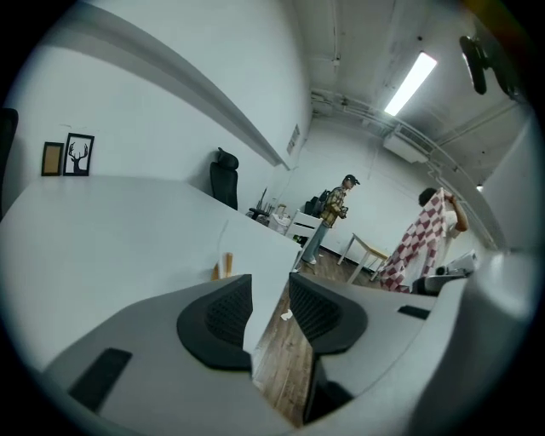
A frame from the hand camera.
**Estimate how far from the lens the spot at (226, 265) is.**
26.6 cm.

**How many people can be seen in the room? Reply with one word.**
Two

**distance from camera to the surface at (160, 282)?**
17.1 cm.

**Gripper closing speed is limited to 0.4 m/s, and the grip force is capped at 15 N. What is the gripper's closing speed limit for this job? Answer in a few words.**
0.4 m/s

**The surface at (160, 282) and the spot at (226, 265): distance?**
13.6 cm.

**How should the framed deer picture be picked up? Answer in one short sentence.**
Grip it gently by the edges of its frame and keep it upright.

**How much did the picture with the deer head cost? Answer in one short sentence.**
I can't tell its price from the photo.

